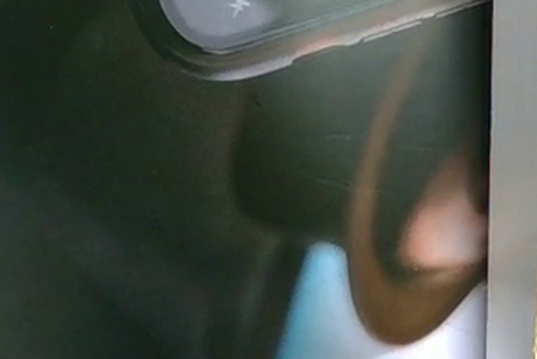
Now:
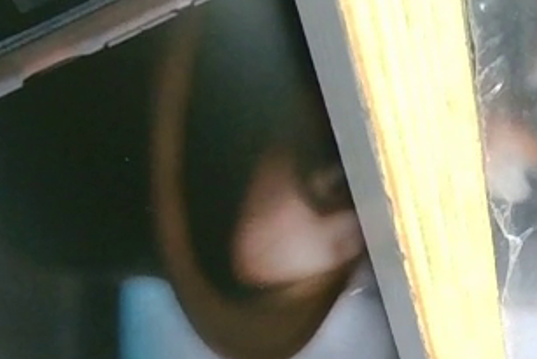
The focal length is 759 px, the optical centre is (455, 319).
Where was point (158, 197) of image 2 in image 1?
[360, 175]
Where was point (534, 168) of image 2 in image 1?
out of view
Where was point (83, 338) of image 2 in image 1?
[264, 293]
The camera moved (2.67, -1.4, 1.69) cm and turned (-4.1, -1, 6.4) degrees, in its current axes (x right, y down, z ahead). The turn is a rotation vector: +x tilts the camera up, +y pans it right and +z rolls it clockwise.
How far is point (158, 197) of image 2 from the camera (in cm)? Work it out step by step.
Same point in image 1: (360, 175)
Lens distortion: small
With the camera's turn undone = (360, 175) rotated by (4.1, 1, -6.4) degrees = (353, 129)
Shift in x = 353 - 158 = 195 px
Pixels from centre = 353 - 455 = -102 px
Depth = (focal length * move right - pixels from centre * move ahead) / shift = (759 * 2.67 - (-102) * 1.69) / 195 = (2026.53 - (-172.38)) / 195 = 2198.91 / 195 = 11.3 cm
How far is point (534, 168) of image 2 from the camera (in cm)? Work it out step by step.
Same point in image 1: out of view, so can't triangulate
Depth ≈ 14.2 cm
